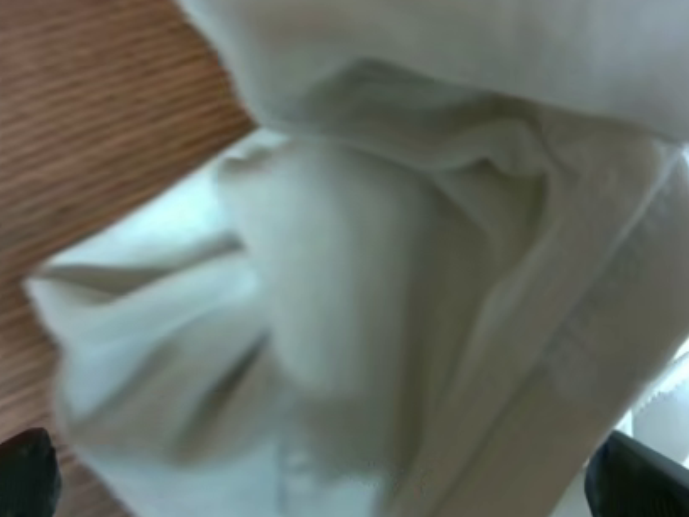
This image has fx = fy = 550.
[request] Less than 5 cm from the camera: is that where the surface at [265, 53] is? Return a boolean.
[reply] False
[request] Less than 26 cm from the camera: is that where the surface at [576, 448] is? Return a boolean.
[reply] True
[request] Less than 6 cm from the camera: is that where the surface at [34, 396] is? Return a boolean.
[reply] False
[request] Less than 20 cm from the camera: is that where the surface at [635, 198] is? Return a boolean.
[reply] True
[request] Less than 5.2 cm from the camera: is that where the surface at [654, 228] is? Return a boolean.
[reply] False
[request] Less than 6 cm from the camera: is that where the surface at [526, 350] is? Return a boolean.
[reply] False
